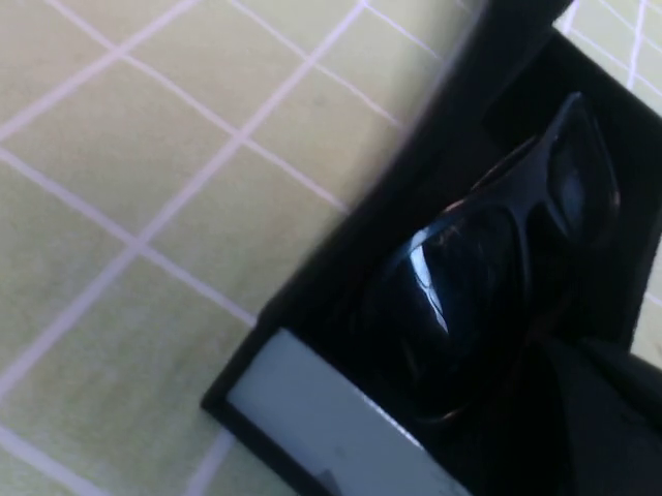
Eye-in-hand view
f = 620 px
How far back from the lens is the spot at pixel <235, 253>? A rough figure will do.
approx. 6 in
I'm trying to figure out if the spot at pixel <81, 196> or the case at <309, 413> is closer to the camera. Which?
the case at <309, 413>
Is the spot at pixel <188, 128> more than 14 in from where the picture was taken? Yes or no?
no
How far is the spot at pixel <59, 126> from me, looking through this camera? A rough figure will do.
approx. 6 in
Which is at a greater distance from the camera, the spot at pixel <327, 110> or the spot at pixel <25, 255>?
the spot at pixel <327, 110>
From the camera, how far is the spot at pixel <375, 187>? A rough figure will do.
approx. 7 in
Roughly how far is the case at <309, 413> from the spot at pixel <327, 110> in the actual scene? A rough figure will do.
approx. 4 in
